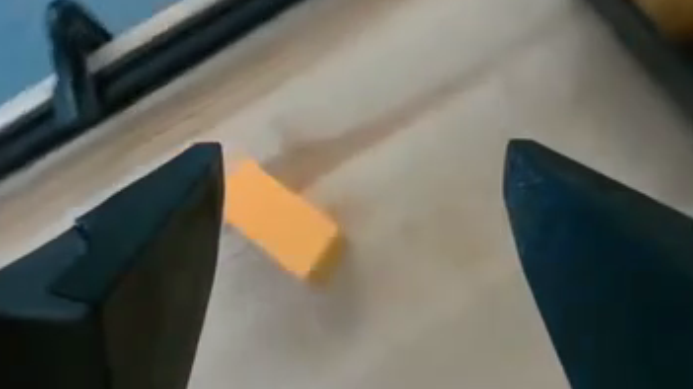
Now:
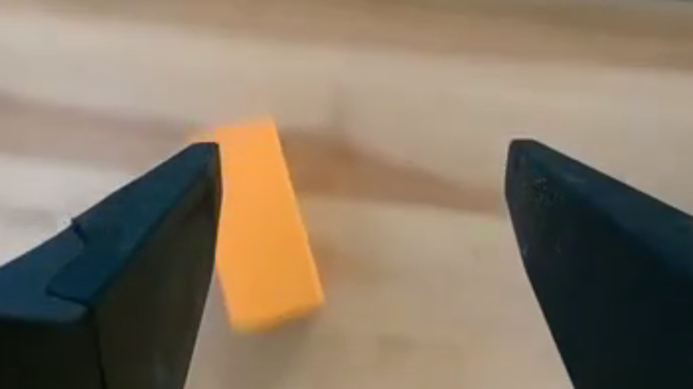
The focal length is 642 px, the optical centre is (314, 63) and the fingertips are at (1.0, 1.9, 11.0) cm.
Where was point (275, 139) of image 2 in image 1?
[262, 173]
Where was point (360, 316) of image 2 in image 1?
[376, 231]
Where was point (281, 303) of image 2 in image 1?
[315, 246]
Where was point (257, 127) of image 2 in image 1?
[242, 166]
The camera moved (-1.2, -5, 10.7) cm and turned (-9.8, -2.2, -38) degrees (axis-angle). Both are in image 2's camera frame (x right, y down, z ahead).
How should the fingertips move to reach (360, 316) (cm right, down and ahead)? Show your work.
In image 1: (376, 231)
Lens distortion: small
Corrected for the turn = (376, 231) rotated by (9.8, 2.2, 38) degrees = (318, 135)
Disparity in y = 135 - 316 = -181 px
Pixels from centre = 135 - 63 = 72 px
Depth = (focal length * move down - pixels from centre * move ahead) / disparity = (642 * (-5) - 72 * 10.7) / (-181) = (-3210 - 770.4) / (-181) = -3980.4 / (-181) = 22.0 cm
Right of the camera = (x - centre x) * depth / focal length = (360 - 314) * 22.0 / 642 = 1.6 cm
Down from the camera = (y - centre y) * depth / focal length = (316 - 63) * 22.0 / 642 = 8.7 cm
Offset = (right, down, depth) - fingertips = (1.6, 8.7, 22.0) - (1.0, 1.9, 11.0) = (0.6, 6.8, 11.0) cm
Is that point where the fingertips would close? no
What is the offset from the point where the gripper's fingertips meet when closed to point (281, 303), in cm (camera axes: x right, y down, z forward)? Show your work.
In image 1: (315, 246)
Lens distortion: small
Corrected for the turn = (315, 246) rotated by (9.8, 2.2, 38) degrees = (263, 110)
Disparity in y = 110 - 303 = -193 px
Pixels from centre = 110 - 63 = 47 px
Depth = (focal length * move down - pixels from centre * move ahead) / disparity = (642 * (-5) - 47 * 10.7) / (-193) = (-3210 - 502.9) / (-193) = -3712.9 / (-193) = 19.2 cm
Right of the camera = (x - centre x) * depth / focal length = (281 - 314) * 19.2 / 642 = -1.0 cm
Down from the camera = (y - centre y) * depth / focal length = (303 - 63) * 19.2 / 642 = 7.2 cm
Offset = (right, down, depth) - fingertips = (-1.0, 7.2, 19.2) - (1.0, 1.9, 11.0) = (-2.0, 5.3, 8.2) cm
Is that point where the fingertips would close? no
